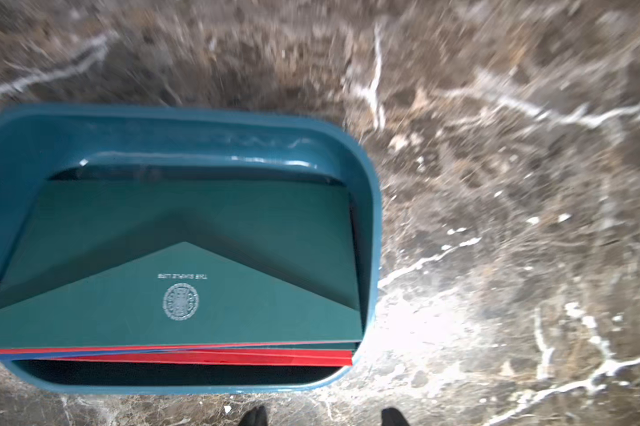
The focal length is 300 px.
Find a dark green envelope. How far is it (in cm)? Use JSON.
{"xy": [175, 262], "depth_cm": 18.2}
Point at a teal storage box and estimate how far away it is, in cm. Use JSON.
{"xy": [38, 142], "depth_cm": 18.7}
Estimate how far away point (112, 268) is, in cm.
17.9
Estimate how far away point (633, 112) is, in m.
0.255
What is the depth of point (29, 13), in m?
0.215
